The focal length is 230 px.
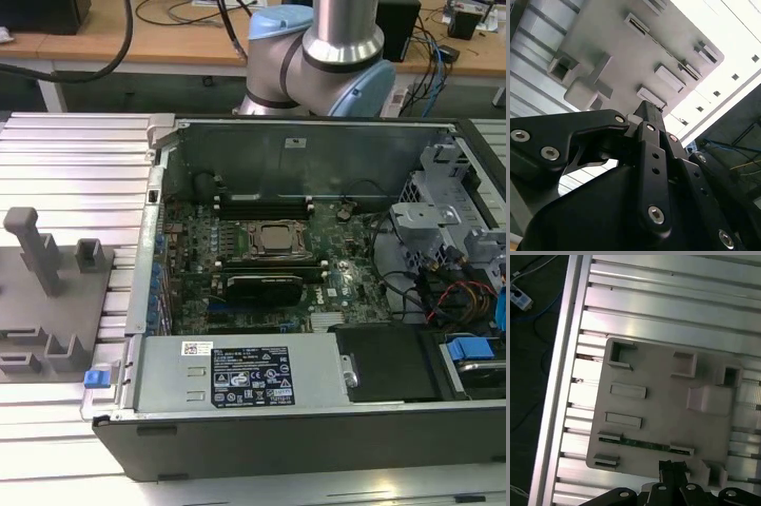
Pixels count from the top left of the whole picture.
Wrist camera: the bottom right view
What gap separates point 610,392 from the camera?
0.35m

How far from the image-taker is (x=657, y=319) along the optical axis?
1.234 feet

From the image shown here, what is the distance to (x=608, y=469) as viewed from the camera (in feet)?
1.12

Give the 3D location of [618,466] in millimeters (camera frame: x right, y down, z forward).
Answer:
(-26, 135, 359)

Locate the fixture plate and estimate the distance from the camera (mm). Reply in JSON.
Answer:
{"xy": [659, 416], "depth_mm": 357}

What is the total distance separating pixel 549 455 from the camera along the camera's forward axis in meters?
0.38

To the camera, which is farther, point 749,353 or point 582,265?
point 582,265

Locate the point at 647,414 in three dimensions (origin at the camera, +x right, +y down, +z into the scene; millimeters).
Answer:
(19, 53, 358)

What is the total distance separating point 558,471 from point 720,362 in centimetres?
31.0

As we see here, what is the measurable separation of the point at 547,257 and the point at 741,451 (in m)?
1.37

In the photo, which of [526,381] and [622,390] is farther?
[526,381]

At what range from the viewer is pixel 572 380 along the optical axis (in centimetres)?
38.3

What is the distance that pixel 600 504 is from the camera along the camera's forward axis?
3.91 inches

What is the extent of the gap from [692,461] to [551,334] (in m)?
1.11

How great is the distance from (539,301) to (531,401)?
20.79 inches

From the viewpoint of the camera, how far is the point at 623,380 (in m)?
0.36

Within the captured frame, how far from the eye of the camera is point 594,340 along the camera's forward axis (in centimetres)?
38.0

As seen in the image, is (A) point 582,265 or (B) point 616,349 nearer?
(B) point 616,349
